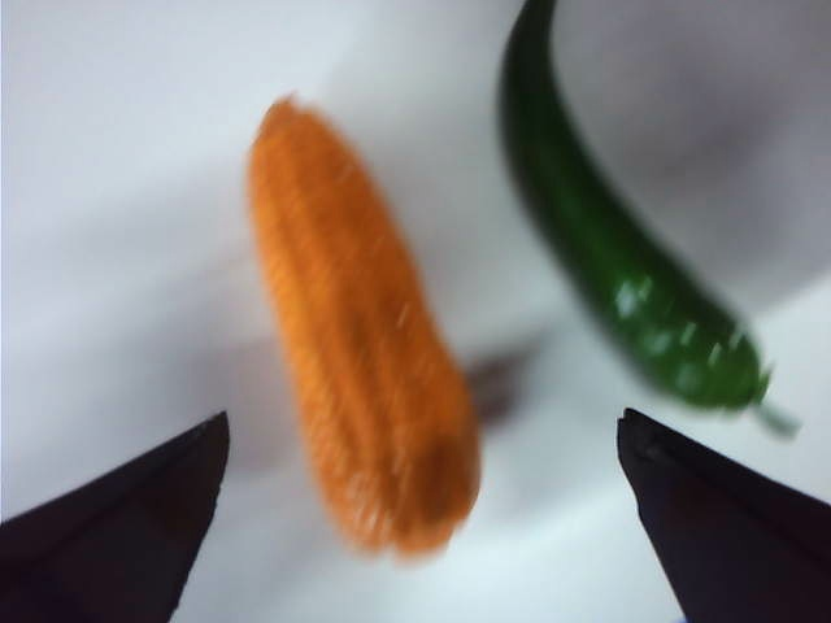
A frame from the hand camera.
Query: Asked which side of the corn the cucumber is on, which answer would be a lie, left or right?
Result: Left.
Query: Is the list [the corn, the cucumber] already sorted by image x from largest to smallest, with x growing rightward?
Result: No.
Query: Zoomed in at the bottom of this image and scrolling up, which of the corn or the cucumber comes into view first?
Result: The corn.
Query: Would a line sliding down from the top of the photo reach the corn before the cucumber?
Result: No.
